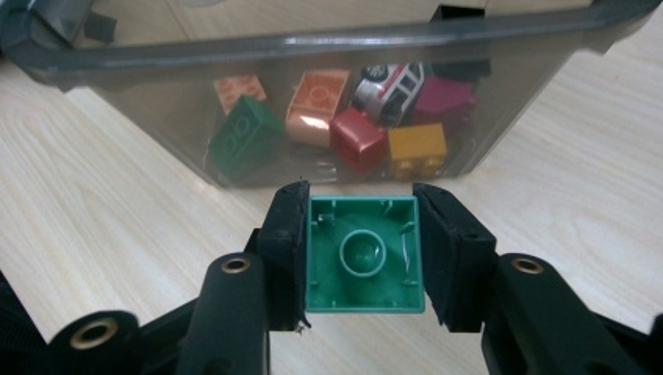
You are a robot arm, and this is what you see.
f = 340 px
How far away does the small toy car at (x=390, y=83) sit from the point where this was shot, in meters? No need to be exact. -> 0.13 m
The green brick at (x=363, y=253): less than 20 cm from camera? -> yes
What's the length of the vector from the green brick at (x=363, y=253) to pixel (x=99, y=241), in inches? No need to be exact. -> 8 in
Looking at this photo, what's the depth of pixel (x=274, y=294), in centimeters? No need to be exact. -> 8 cm
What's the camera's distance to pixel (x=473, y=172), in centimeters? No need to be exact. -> 23 cm
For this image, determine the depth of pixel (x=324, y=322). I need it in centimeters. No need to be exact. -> 19 cm
